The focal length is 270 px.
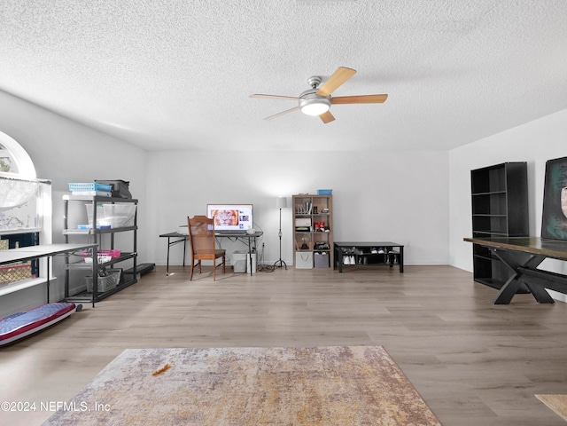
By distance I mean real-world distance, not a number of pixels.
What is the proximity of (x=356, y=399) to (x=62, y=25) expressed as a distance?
8.82 feet

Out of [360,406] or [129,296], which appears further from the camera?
[129,296]

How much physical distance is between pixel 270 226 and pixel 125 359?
4276mm

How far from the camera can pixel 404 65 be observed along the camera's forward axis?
7.48 ft

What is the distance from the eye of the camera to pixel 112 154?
4477mm

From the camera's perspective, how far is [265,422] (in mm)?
879

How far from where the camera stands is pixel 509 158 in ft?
13.3

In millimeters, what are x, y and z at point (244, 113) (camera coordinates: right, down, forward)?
(-492, -1243, 3359)

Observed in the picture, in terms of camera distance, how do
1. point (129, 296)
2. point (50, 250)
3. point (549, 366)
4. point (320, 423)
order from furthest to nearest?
point (129, 296) → point (50, 250) → point (549, 366) → point (320, 423)

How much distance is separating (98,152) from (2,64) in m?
2.02

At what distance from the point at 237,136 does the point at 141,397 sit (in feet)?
12.7

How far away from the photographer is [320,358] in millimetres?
1327

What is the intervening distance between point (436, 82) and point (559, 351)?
250 cm

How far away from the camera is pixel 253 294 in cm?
364

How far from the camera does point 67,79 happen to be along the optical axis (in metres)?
2.49

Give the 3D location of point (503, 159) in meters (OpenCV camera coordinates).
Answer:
(3.40, -0.83, 4.16)

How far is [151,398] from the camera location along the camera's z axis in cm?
101

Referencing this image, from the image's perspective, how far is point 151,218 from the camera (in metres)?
5.52

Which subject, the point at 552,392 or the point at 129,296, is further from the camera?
the point at 129,296

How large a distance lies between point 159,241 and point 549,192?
6.33 m

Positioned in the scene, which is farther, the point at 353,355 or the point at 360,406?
the point at 353,355

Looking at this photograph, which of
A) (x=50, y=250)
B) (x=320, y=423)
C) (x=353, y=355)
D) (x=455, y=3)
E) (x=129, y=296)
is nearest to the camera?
(x=320, y=423)

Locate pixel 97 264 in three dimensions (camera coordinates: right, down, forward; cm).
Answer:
(-230, 64, 333)
